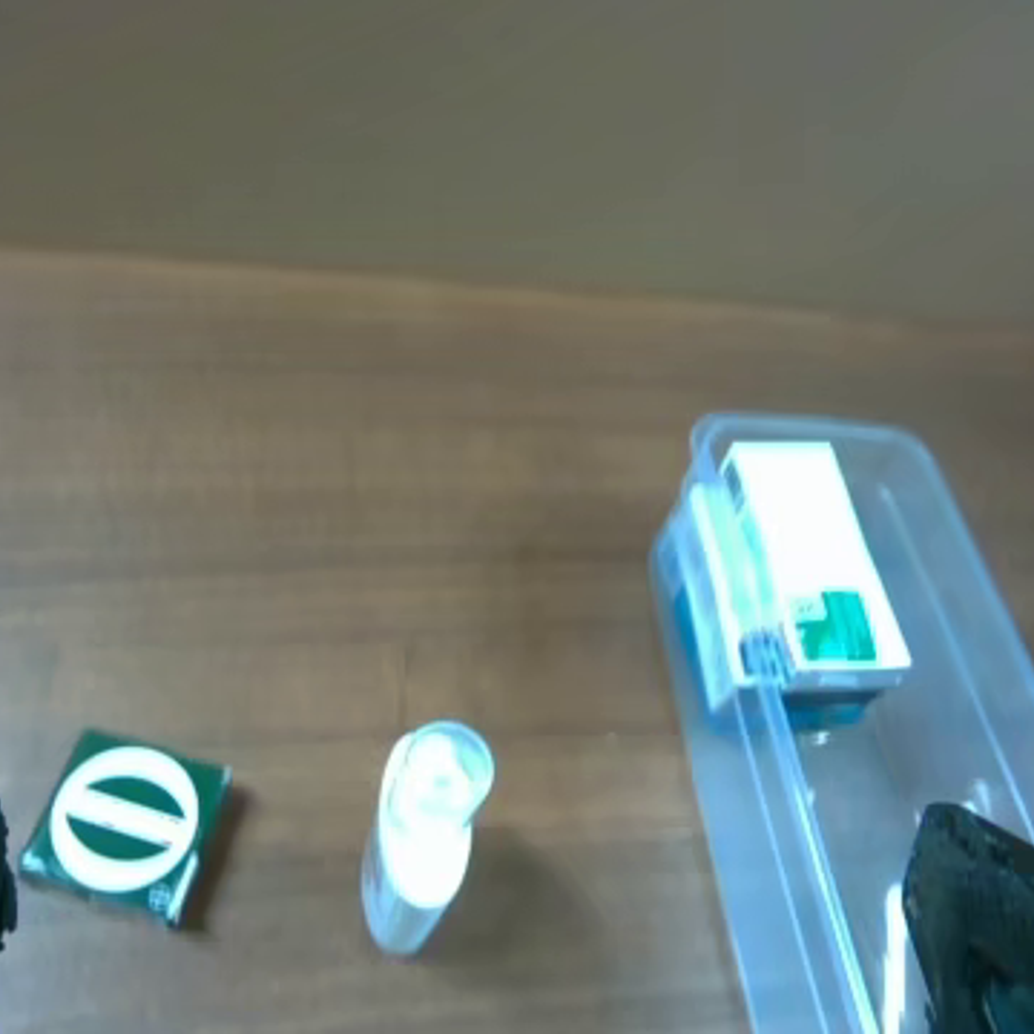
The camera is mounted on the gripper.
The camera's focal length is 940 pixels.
Operator: Tell me the width of the green box in the real world.
Robot: 6.3cm
Operator: ok so the bottle and the container @ 880,765, which one is further away from the camera in this shot
Robot: the container
Operator: Depth estimate for the green box, please.
Robot: 36.8cm
Operator: Find the real distance, not the image one, between the green box @ 122,837 and the bottle @ 440,765.
Robot: 15.7cm
